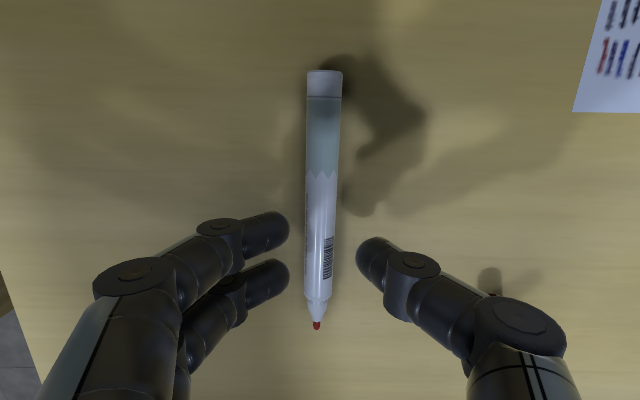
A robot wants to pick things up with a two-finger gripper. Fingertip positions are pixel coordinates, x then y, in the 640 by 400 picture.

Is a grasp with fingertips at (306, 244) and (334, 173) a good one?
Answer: No

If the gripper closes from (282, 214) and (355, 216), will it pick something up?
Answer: Yes

